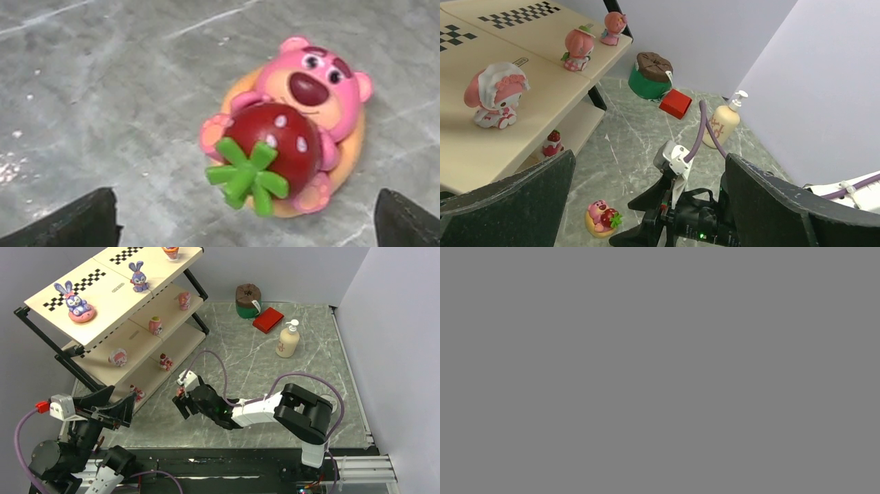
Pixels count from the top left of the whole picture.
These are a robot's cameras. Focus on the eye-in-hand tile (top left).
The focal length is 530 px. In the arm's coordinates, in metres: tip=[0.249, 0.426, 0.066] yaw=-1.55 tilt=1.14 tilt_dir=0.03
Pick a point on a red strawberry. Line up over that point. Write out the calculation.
Red strawberry: at (287, 140)
Where the gripper would land: (244, 202)
Gap right in the image ≈ 0.012 m
Gap up in the image ≈ 0.018 m
Image right, in the arm's axes = (cos(yaw), sin(yaw)) = (cos(-1.55), sin(-1.55)) = (0.021, -1.000)
Image up, in the arm's axes = (-sin(yaw), cos(yaw)) = (1.000, 0.021)
Move = gap right × image right + gap up × image up = 0.012 × (0.021, -1.000) + 0.018 × (1.000, 0.021) = (0.018, -0.012) m
New position = tip + move = (0.249, 0.426) + (0.018, -0.012) = (0.267, 0.414) m
Distance to move = √(0.018² + (-0.012)²) = 0.022 m
Lined up to begin with (within 0.02 m)? 0.022 ≥ 0.02, so no
